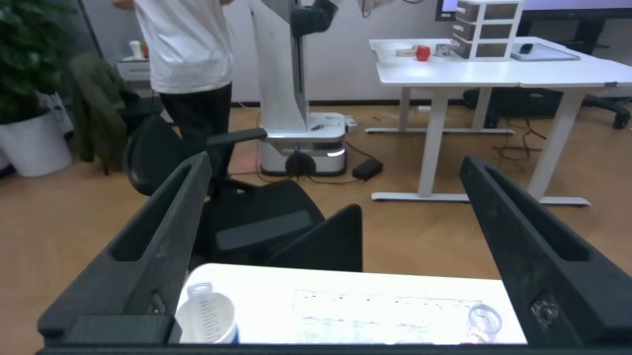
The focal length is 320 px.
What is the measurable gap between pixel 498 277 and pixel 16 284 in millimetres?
2152

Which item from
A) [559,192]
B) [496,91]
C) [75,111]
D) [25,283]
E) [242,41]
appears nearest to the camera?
[25,283]

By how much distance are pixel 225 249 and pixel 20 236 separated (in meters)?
1.799

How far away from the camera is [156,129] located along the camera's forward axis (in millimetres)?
905

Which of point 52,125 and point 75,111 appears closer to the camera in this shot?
point 75,111

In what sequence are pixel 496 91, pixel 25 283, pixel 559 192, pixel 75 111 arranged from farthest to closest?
pixel 496 91, pixel 75 111, pixel 559 192, pixel 25 283

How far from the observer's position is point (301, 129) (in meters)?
2.028

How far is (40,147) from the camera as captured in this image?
2214mm

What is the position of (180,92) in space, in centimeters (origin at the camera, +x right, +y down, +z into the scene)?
(-49.8, -32.3, 121.8)

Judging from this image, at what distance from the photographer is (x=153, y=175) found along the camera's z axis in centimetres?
69.0

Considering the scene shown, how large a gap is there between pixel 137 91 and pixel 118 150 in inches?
32.53

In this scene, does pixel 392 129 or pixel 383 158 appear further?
pixel 392 129

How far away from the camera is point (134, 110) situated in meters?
2.251

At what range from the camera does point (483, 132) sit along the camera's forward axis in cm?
255.3

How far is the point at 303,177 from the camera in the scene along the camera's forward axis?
2116 mm

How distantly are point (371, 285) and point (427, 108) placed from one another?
2.872 metres

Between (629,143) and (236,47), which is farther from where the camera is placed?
(236,47)

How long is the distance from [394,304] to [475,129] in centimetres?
249.9

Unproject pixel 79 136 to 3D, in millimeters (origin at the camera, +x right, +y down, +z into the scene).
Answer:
(-1542, -266, 2112)

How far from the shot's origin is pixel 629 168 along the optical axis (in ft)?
6.597

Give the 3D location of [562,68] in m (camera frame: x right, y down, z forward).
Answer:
(1.201, -0.514, 1.503)

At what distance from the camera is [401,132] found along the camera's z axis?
263.0 centimetres

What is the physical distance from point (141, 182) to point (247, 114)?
262.0 cm
